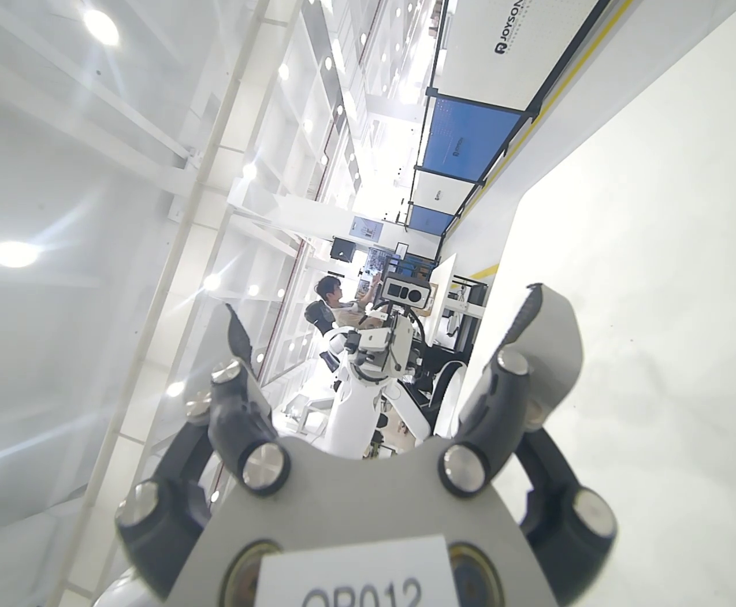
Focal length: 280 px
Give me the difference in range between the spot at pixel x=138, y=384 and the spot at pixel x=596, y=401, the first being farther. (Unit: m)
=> 3.78 m
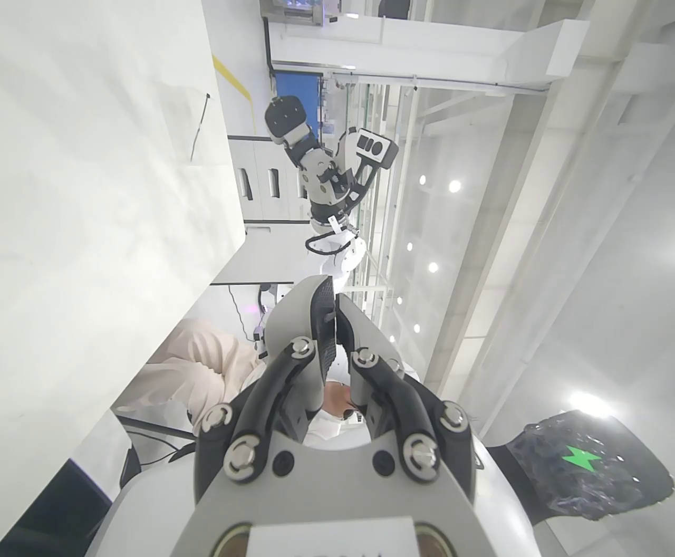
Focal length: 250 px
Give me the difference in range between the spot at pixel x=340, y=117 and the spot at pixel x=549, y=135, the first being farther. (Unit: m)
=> 1.96 m
